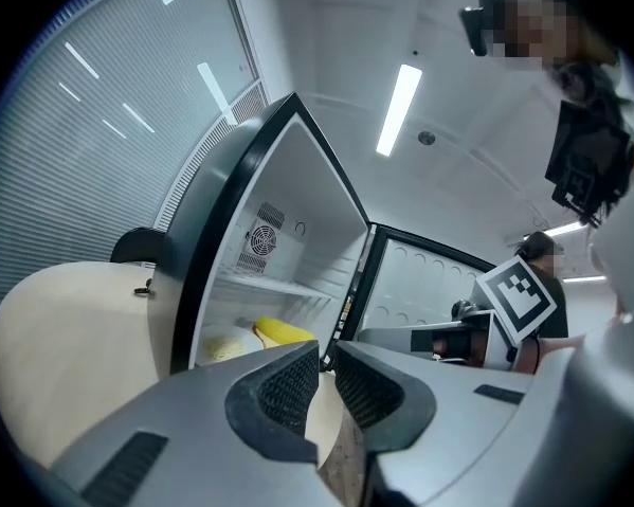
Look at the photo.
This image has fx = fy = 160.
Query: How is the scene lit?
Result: It is brightly lit by white strip lights on the ceiling.
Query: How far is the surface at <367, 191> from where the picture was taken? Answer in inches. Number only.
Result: 119.6
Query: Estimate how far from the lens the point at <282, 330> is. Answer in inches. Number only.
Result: 13.8
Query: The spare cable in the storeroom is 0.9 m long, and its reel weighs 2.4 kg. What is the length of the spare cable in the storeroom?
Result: The spare cable is 0.9 m long.
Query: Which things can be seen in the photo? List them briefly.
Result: Gripper jaws, open fridge, yellow item, black-and-white marker, people, ceiling lights
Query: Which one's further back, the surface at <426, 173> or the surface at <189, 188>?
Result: surface at <426, 173>
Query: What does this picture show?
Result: A wide-angle view past a gripper's jaws shows a small open appliance with a shelf and a few items inside, with people off to the right in a white room.
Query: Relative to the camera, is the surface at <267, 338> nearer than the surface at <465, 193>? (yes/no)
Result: Yes.
